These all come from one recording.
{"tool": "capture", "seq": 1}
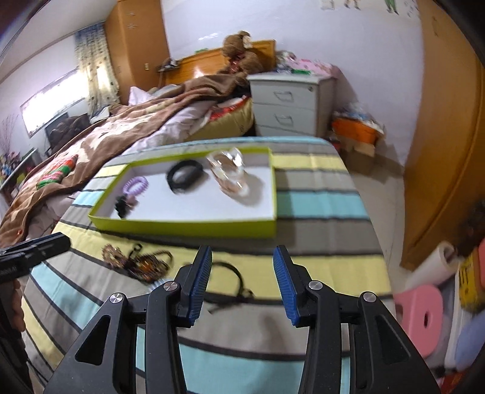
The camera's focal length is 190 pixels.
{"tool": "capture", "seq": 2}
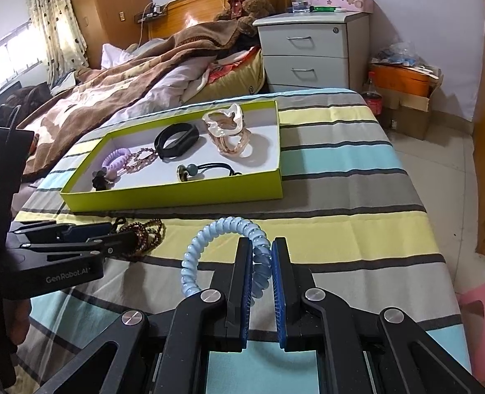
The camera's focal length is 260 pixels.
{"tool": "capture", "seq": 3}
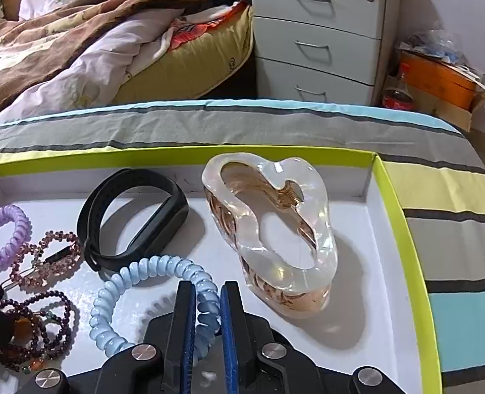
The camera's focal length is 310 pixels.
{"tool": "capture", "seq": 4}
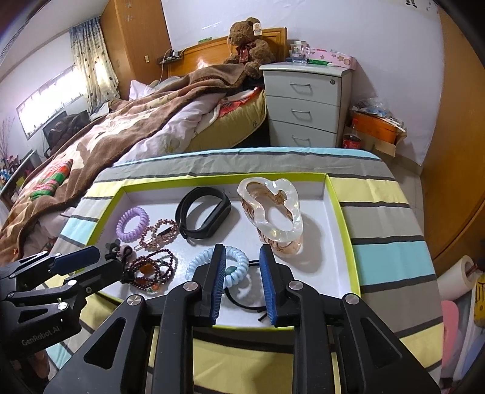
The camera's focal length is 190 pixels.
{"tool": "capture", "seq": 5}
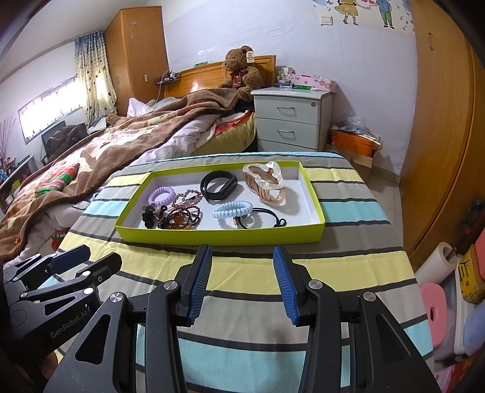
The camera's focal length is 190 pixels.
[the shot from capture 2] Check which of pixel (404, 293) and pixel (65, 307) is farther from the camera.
pixel (65, 307)

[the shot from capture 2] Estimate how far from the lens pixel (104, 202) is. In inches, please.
10.3 inches

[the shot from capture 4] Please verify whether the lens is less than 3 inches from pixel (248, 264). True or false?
false

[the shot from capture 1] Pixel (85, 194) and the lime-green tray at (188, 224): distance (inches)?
13.6 inches

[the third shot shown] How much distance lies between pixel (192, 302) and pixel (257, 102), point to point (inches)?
8.1 inches

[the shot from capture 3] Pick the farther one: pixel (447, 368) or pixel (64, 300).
pixel (64, 300)

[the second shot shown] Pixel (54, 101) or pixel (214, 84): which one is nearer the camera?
pixel (214, 84)

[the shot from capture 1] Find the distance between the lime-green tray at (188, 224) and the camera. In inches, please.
7.6 inches

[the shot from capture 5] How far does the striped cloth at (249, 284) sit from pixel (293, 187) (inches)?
7.1 inches

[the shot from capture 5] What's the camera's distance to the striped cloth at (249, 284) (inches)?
7.1 inches

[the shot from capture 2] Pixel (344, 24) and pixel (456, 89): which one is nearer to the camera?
pixel (344, 24)

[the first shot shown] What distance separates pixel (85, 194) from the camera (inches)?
12.9 inches

